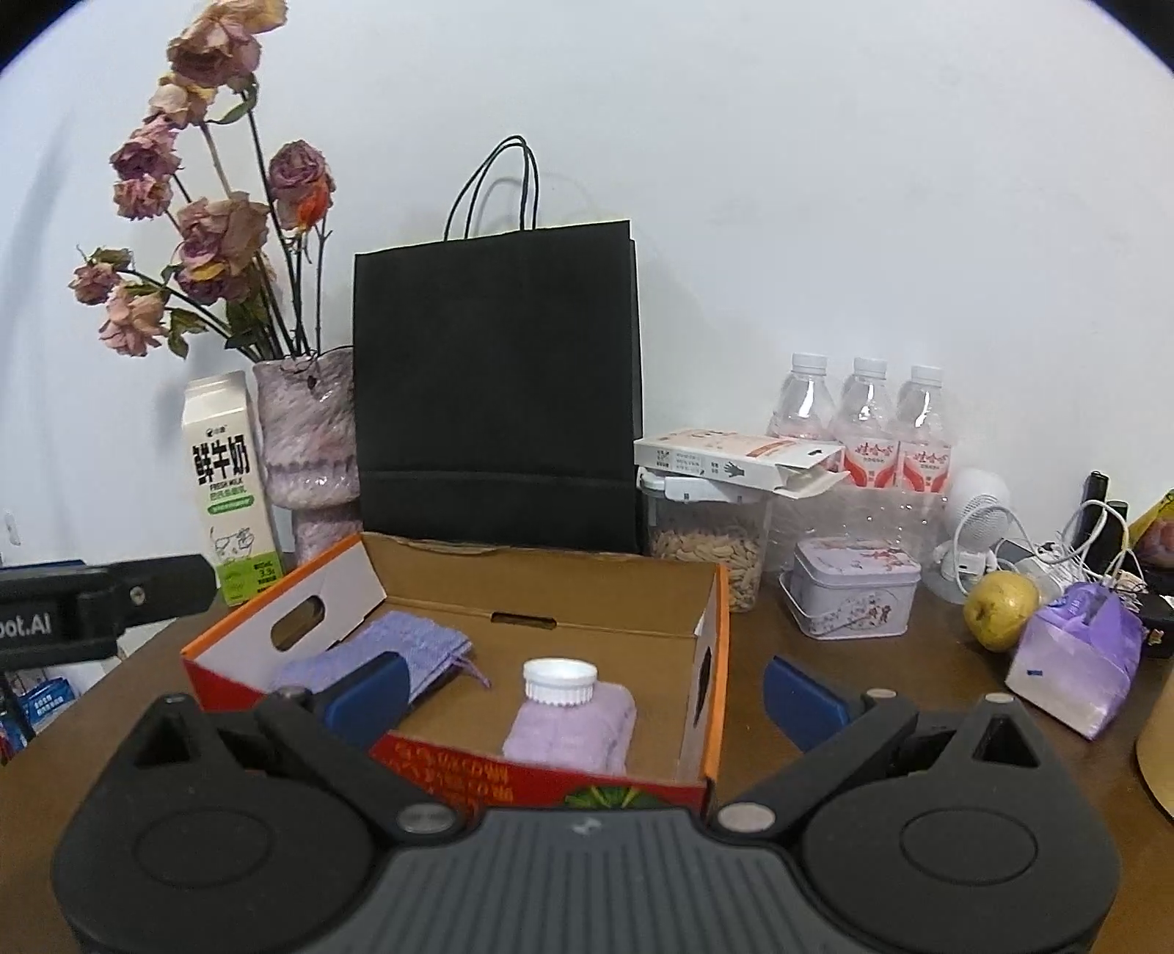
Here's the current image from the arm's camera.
the white cap - width ... 38 millimeters
depth order the white cap vs the open cardboard box - farther ... the open cardboard box
the yellow pear distance from lens ... 347 millimeters
range to the floral tin ... 404 millimeters
camera depth of the black paper bag ... 425 millimeters
